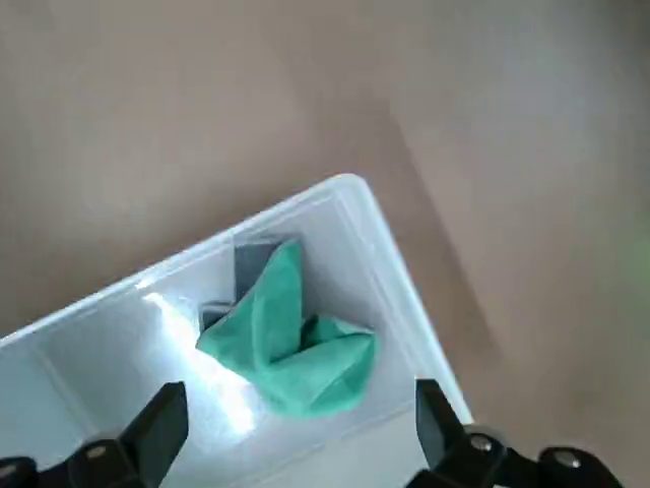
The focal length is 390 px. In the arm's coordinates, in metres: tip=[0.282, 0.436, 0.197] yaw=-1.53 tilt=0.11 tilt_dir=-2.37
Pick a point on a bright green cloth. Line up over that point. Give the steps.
Bright green cloth: pixel (310, 368)
Going straight down, the gripper lands at: (301, 278)
Error right in the image ≈ 0.005 m
Error up in the image ≈ -0.067 m
Image right, in the arm's axes = (cos(yaw), sin(yaw)) = (cos(-1.53), sin(-1.53)) = (0.041, -0.999)
Image up, in the arm's axes = (-sin(yaw), cos(yaw)) = (0.999, 0.041)
Move = error right × image right + error up × image up = 0.005 × (0.041, -0.999) + (-0.067) × (0.999, 0.041) = (-0.067, -0.008) m
Goal = tip + move = (0.282, 0.436) + (-0.067, -0.008) = (0.215, 0.428) m
Distance to move = √((-0.067)² + (-0.008)²) = 0.067 m
Already lined up (within 0.02 m)? 0.067 ≥ 0.02, so no
